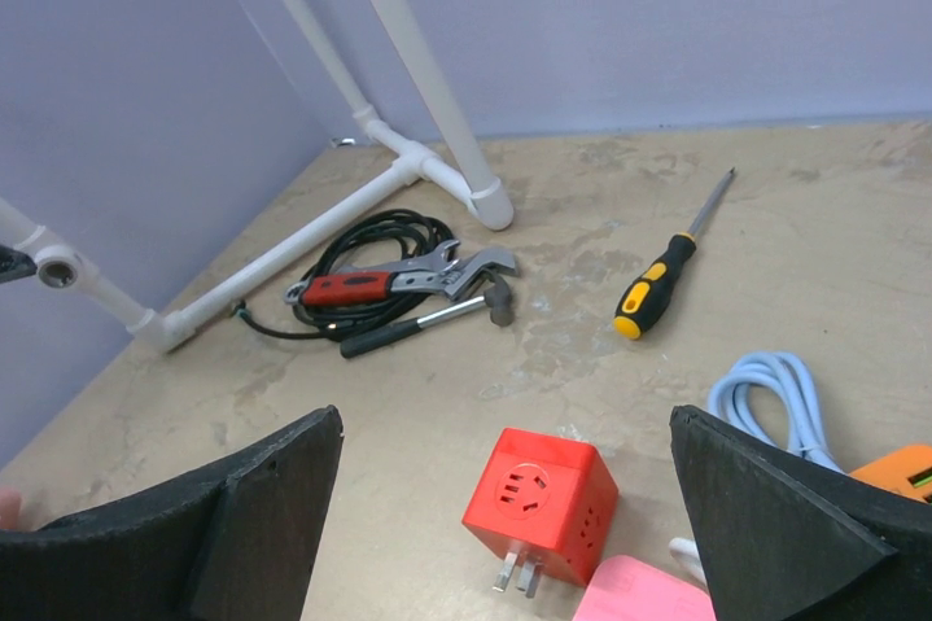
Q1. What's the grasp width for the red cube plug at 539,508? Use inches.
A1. The true width of the red cube plug at 539,508 is 3.1 inches.

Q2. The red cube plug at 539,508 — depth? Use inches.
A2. The depth of the red cube plug at 539,508 is 11.1 inches.

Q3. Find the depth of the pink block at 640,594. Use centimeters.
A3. Seen from the camera, the pink block at 640,594 lies at a depth of 27.9 centimeters.

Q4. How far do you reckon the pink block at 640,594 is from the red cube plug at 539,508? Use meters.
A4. The pink block at 640,594 and the red cube plug at 539,508 sit about 0.065 meters from each other.

